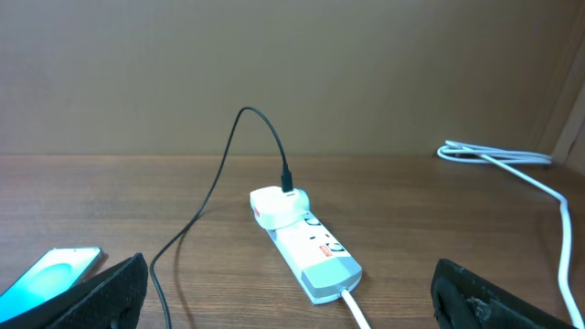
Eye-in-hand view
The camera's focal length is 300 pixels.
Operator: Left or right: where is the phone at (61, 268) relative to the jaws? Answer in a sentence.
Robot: To bring the tool in line with the phone at (61, 268), nudge it left.
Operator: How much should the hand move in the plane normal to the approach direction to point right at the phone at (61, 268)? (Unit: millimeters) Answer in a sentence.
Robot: In gripper coordinates, pointing the fingers straight at the phone at (61, 268) calls for a shift of 266 millimeters left and 181 millimeters down.
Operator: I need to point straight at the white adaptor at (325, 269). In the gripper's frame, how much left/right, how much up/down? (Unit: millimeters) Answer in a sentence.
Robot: The alignment correction needed for the white adaptor at (325, 269) in the gripper's frame is 37 millimeters right and 161 millimeters down.
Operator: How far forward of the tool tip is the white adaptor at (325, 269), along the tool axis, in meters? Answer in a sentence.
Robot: In the gripper's forward direction, the gap from the tips to the white adaptor at (325, 269) measures 0.168 meters.
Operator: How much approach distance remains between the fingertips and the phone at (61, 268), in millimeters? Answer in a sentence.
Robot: Projected onto the approach axis, the distance from the fingertips to the phone at (61, 268) comes to 186 millimeters.
